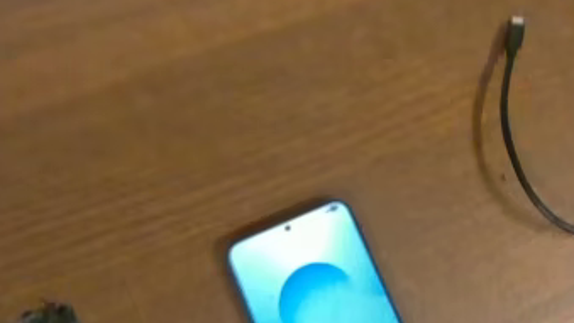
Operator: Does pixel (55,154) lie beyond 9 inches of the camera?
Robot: Yes
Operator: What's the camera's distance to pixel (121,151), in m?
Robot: 0.335 meters
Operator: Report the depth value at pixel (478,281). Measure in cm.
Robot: 31.9 centimeters
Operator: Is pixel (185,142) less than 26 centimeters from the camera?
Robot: No
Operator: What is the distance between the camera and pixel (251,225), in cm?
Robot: 32.6 centimeters
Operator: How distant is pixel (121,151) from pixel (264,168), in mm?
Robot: 85 millimeters
